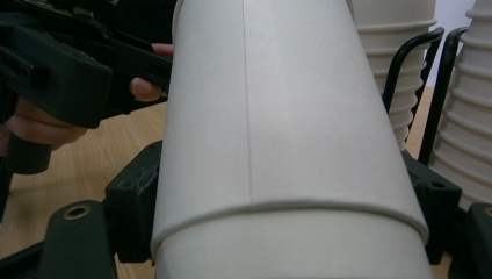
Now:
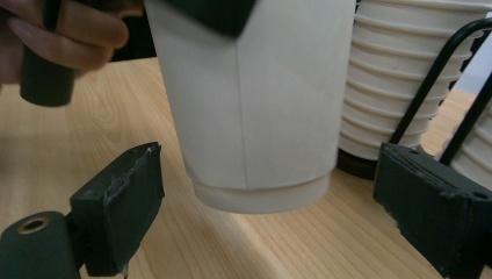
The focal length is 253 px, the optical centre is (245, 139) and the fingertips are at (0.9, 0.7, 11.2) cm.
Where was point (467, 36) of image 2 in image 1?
[409, 51]
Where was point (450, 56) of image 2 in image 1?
[399, 70]
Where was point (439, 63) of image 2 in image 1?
[391, 77]
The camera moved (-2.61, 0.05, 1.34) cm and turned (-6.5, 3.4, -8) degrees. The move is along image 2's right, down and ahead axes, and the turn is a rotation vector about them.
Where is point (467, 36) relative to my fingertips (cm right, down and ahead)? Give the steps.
Match in image 1: (409, 51)
Lens distortion: small
Corrected for the turn = (409, 51) rotated by (6.5, -3.4, 8) degrees = (407, 45)
Disparity in x = 407 − 467 = -60 px
Pixels from centre = 407 − 245 = 162 px
Depth = (focal length × move right − pixels from centre × move ahead) / disparity = (253 × (-2.61) − 162 × 1.34) / (-60) = (-660.33 − 217.08) / (-60) = -877.41 / (-60) = 14.6 cm
Right of the camera = (x − centre x) × depth / focal length = (467 − 245) × 14.6 / 253 = 12.8 cm
Down from the camera = (y − centre y) × depth / focal length = (36 − 139) × 14.6 / 253 = -5.9 cm
From the fingertips = (right, down, depth) − fingertips = (12.8, -5.9, 14.6) − (0.9, 0.7, 11.2) = (11.9, -6.6, 3.4) cm
Between the fingers? no
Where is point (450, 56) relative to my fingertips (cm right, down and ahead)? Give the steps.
Match in image 1: (399, 70)
Lens distortion: small
Corrected for the turn = (399, 70) rotated by (6.5, -3.4, 8) degrees = (394, 63)
Disparity in x = 394 − 450 = -56 px
Pixels from centre = 394 − 245 = 149 px
Depth = (focal length × move right − pixels from centre × move ahead) / disparity = (253 × (-2.61) − 149 × 1.34) / (-56) = (-660.33 − 199.66) / (-56) = -859.99 / (-56) = 15.4 cm
Right of the camera = (x − centre x) × depth / focal length = (450 − 245) × 15.4 / 253 = 12.5 cm
Down from the camera = (y − centre y) × depth / focal length = (56 − 139) × 15.4 / 253 = -5.1 cm
From the fingertips = (right, down, depth) − fingertips = (12.5, -5.1, 15.4) − (0.9, 0.7, 11.2) = (11.6, -5.8, 4.2) cm
Between the fingers? no
